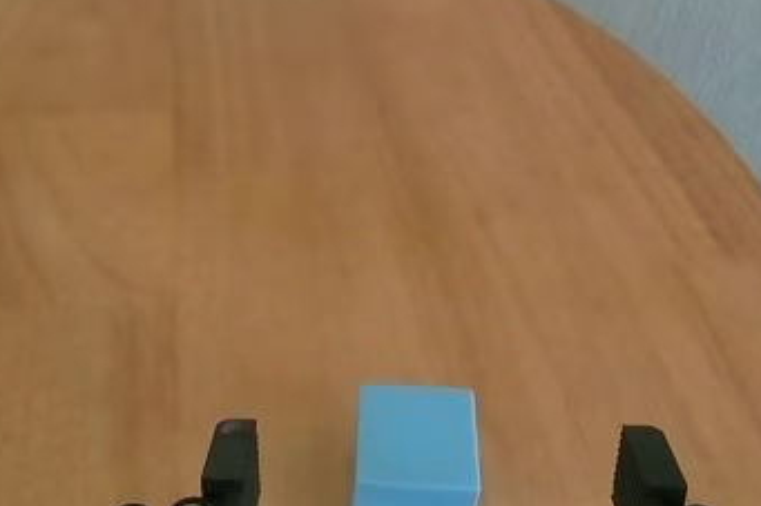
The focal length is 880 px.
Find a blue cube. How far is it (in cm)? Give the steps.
Pixel: (418, 453)
Opposite edges: (359, 464), (479, 473)
Span in the image = √((479 - 359)² + (473 - 464)²) = 120 px
True span ≈ 2.9 cm
Distance from the camera = focal length × true span / span in the image = 880 × 2.9 / 120 = 21.3 cm
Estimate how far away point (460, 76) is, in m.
0.398
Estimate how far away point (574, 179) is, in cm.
34.8
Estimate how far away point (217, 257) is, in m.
0.299
